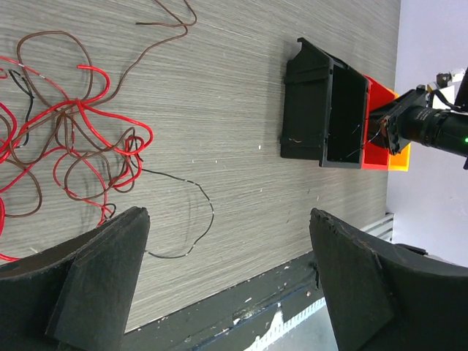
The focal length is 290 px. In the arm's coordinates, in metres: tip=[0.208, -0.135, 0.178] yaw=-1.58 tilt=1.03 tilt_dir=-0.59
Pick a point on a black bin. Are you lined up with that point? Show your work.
Black bin: at (325, 99)
Where the gripper would land if lowered vertically: (120, 188)
Offset right in the picture: about 0.247 m
Offset up in the picture: about 0.101 m
Picture right, in the arm's axes = (cos(yaw), sin(yaw)) = (cos(-1.58), sin(-1.58)) = (-0.009, -1.000)
Picture up, in the arm's axes = (-sin(yaw), cos(yaw)) = (1.000, -0.009)
Move = offset right * picture right + offset up * picture up = 0.247 * (-0.009, -1.000) + 0.101 * (1.000, -0.009) = (0.099, -0.248) m
New position = tip + move = (0.208, -0.135) + (0.099, -0.248) = (0.307, -0.383) m
Length of the move = sqrt(0.099^2 + (-0.248)^2) = 0.267 m
Lined up (within 0.02 m)? 0.267 >= 0.02, so no
